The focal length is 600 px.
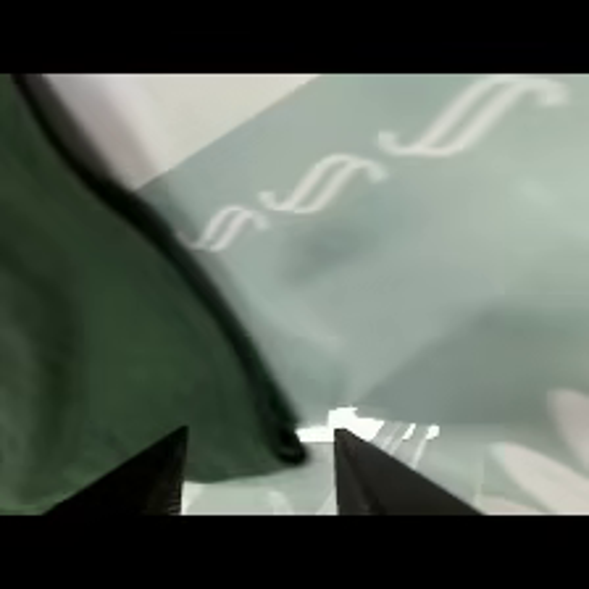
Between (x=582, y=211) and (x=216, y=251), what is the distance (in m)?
0.096

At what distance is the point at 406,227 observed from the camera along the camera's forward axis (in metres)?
0.131

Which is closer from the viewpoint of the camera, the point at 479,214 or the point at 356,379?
the point at 479,214

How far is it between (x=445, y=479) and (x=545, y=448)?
3.4cm

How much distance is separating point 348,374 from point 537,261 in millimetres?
64

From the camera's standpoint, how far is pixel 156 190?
17.5 centimetres

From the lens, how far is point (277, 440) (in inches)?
8.19

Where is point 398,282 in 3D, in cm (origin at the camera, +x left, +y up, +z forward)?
(-3.3, 1.0, 14.1)

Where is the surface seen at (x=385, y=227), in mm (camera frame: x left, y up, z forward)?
(-29, 22, 135)

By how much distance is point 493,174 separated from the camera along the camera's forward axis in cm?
11.4

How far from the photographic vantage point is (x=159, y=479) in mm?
154

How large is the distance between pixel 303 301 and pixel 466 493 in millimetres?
69

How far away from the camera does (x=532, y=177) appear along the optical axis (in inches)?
4.34

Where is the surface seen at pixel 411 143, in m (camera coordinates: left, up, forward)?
(-0.031, 0.037, 0.121)

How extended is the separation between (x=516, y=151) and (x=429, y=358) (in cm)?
5.5

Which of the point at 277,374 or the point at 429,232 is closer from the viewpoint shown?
the point at 429,232

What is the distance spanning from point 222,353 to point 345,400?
0.148 ft

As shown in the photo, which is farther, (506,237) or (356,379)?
(356,379)

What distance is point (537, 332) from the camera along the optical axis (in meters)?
0.126

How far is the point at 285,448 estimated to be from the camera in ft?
0.683

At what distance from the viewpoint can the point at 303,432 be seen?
198 mm
